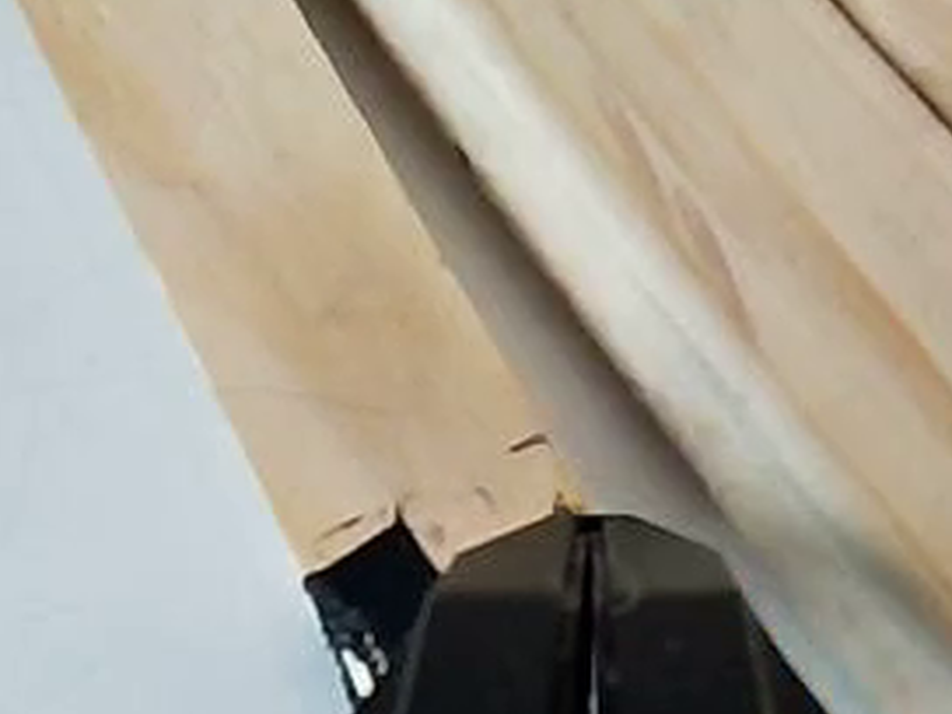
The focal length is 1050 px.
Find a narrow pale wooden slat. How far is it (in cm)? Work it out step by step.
Location: (187, 180)
Endpoints: (93, 149), (315, 39)
Size in pixels = √((315 − 93)² + (149 − 39)²) = 248 px
Real size ≈ 2.7 cm
Distance from the camera = focal length × real size ÷ size in pixels = 1050 × 2.7 ÷ 248 = 11.4 cm
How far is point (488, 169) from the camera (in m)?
0.12
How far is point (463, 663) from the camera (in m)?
0.07
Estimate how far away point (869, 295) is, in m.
0.10
